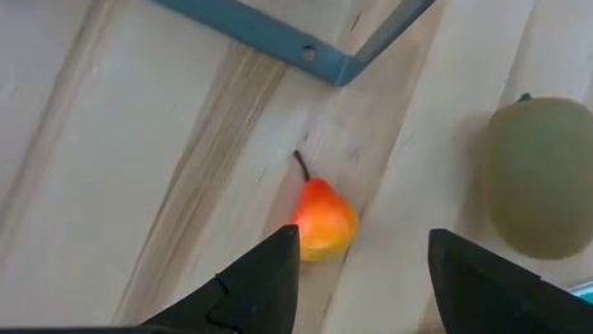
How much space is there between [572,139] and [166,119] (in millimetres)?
171

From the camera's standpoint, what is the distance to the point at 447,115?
0.196 metres

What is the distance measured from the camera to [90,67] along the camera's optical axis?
0.175 metres

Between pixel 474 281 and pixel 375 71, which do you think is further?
pixel 375 71

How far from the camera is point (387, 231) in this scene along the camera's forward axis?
191mm

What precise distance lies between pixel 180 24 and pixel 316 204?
9.7 cm

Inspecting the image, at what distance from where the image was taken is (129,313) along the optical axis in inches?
6.91

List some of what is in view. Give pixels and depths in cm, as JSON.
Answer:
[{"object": "stem", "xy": [302, 165], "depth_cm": 18.6}]

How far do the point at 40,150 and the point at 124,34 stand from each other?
0.191 feet

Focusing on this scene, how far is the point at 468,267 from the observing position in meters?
0.080

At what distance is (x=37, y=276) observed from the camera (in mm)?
171

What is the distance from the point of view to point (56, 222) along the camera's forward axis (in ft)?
0.567

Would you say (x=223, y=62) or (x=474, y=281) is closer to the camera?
(x=474, y=281)

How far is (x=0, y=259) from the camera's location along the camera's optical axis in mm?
170

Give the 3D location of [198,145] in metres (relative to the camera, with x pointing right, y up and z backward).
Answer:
(-0.042, 0.009, -0.181)

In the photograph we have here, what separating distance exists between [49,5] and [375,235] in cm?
17.0

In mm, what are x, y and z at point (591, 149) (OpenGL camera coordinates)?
(124, 8, -162)
